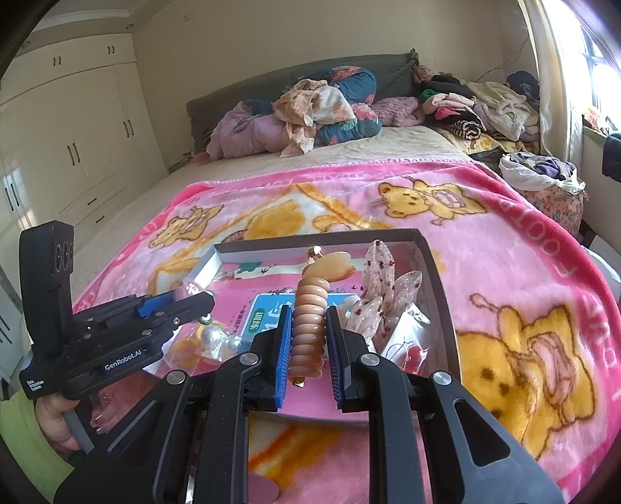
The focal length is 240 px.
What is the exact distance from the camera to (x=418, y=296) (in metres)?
0.235

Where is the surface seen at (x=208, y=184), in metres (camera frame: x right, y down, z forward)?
(-0.354, -0.249, 0.768)

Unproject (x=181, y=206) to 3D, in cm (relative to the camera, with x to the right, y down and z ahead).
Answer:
(-40.7, -15.7, 67.9)

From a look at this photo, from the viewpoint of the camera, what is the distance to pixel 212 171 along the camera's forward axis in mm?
1186

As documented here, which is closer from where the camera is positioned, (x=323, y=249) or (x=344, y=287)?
(x=344, y=287)

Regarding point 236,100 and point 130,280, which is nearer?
point 130,280

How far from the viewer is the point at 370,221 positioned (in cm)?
39.9

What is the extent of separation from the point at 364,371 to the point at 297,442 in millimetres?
135

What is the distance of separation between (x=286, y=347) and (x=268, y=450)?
13.4 centimetres

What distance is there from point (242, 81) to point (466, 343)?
2438 millimetres

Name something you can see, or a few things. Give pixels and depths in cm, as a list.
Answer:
- blue card [267, 310]: 26.3 cm
- spotted fabric bow [382, 287]: 19.1 cm
- pink teddy-bear blanket [504, 248]: 25.9 cm

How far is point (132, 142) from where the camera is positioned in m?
1.935

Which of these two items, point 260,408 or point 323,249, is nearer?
point 260,408

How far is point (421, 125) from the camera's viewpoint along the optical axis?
128.9cm

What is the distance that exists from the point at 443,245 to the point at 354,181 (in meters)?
0.310

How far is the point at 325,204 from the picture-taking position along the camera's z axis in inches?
18.88

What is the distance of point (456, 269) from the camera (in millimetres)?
255

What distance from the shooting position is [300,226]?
0.421 m
